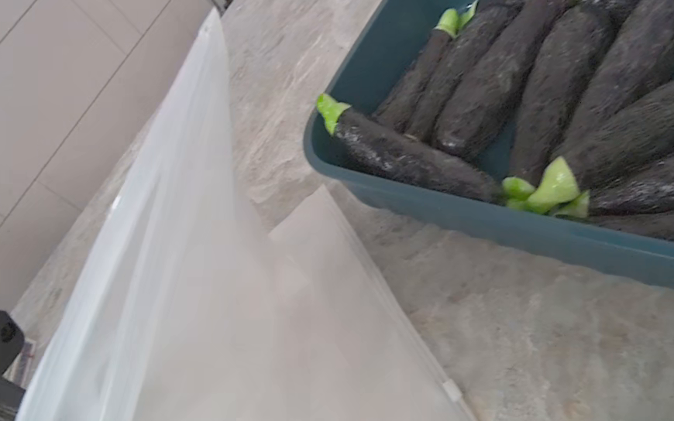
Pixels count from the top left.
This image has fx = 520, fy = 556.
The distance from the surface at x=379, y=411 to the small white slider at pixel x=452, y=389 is 0.049 metres.
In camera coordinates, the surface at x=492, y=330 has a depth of 0.327 metres.
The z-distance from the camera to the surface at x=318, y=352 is 0.388 metres.
